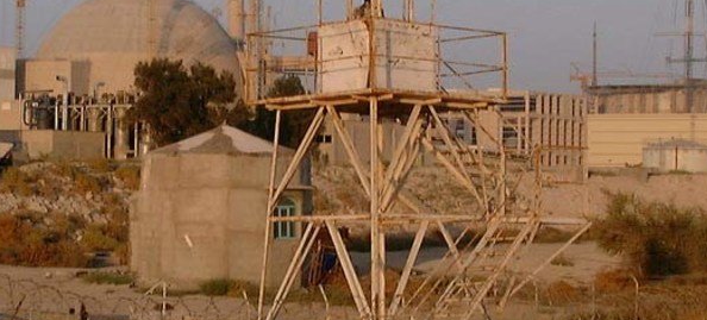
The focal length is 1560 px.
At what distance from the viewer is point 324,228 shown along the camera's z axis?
33454mm

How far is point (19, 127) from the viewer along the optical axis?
235 feet

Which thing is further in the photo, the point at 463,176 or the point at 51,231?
the point at 51,231

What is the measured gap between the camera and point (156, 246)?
3342 cm

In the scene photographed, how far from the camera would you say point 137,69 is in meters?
64.6

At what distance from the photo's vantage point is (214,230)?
33.0 meters

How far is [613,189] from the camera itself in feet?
211

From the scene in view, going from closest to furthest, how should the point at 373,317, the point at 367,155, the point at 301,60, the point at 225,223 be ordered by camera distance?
the point at 373,317
the point at 225,223
the point at 367,155
the point at 301,60

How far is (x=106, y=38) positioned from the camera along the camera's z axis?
79.4m

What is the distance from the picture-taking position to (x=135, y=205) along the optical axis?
3485 cm

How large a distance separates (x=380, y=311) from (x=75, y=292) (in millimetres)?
15372

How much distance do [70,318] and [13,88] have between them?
56240 mm

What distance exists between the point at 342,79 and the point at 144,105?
45.1 meters

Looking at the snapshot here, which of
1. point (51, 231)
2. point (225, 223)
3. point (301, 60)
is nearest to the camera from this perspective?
point (225, 223)

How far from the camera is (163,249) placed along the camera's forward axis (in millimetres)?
33237

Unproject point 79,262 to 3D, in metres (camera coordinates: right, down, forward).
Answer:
(-6.88, 2.57, 39.21)

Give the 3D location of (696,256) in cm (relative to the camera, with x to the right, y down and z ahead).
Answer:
(845, 237, 3847)

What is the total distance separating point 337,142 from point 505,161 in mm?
44026

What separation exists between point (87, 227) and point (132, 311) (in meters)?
23.7

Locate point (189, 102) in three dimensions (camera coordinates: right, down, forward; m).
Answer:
(-6.57, -2.29, 62.63)

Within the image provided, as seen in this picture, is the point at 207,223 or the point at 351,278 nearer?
the point at 351,278

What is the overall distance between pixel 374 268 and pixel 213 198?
15.7 metres

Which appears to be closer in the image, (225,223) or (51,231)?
(225,223)
